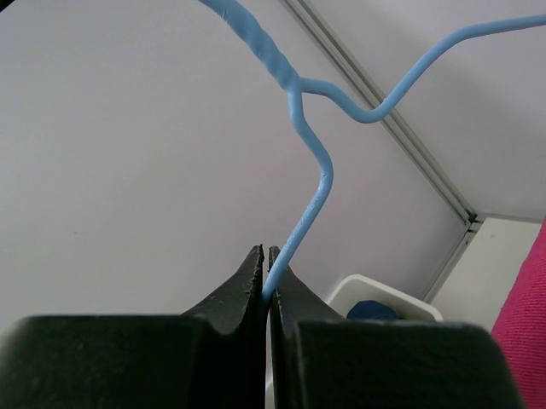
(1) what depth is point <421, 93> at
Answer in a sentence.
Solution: From the viewpoint of this photo, point <421, 93> is 62.8 centimetres away.
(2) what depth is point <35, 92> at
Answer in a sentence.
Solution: From the viewpoint of this photo, point <35, 92> is 50.4 centimetres away.
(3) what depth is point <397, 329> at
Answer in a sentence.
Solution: From the viewpoint of this photo, point <397, 329> is 3.3 centimetres away.
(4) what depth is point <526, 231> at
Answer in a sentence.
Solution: From the viewpoint of this photo, point <526, 231> is 68.4 centimetres away.
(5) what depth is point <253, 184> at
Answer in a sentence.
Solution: From the viewpoint of this photo, point <253, 184> is 64.5 centimetres away.
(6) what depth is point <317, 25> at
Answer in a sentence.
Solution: From the viewpoint of this photo, point <317, 25> is 63.2 centimetres away.
